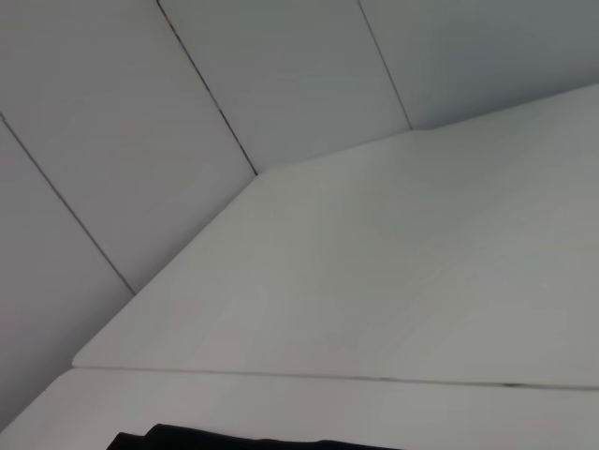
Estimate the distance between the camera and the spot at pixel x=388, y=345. 544 mm
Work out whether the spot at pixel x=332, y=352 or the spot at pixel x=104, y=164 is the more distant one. The spot at pixel x=104, y=164
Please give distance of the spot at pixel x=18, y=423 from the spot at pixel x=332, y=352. 500 mm
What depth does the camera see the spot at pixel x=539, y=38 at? 841 mm
